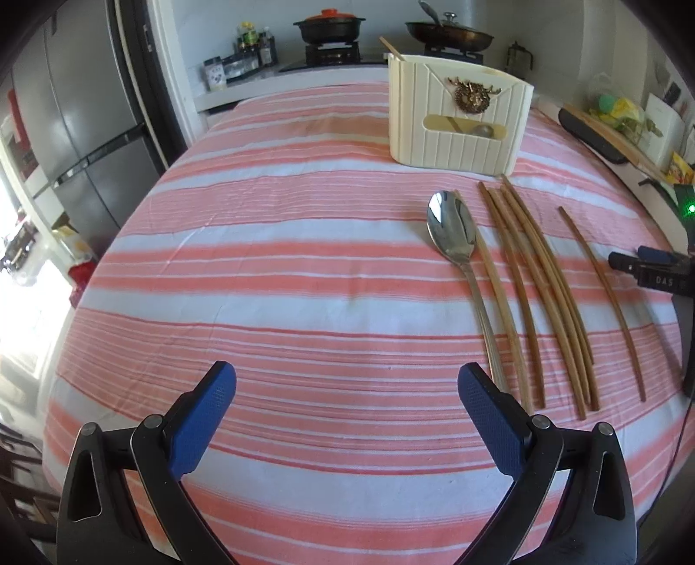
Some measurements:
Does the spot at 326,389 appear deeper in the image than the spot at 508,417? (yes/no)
yes
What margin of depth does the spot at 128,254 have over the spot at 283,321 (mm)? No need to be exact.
Depth difference is 59 mm.
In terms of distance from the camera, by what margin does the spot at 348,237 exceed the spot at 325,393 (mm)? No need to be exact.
I'd say 72 mm.
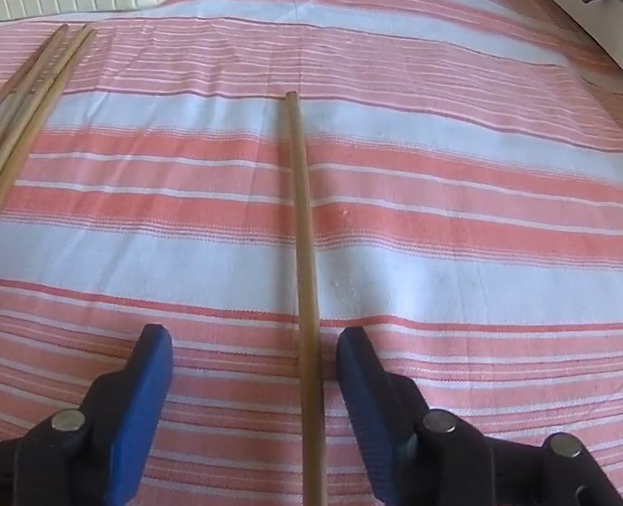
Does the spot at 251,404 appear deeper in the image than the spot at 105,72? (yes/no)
no
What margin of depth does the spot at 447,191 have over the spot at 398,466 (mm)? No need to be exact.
Depth difference is 97 mm.
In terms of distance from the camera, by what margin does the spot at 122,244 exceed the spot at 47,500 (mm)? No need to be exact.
I'd say 87 mm.
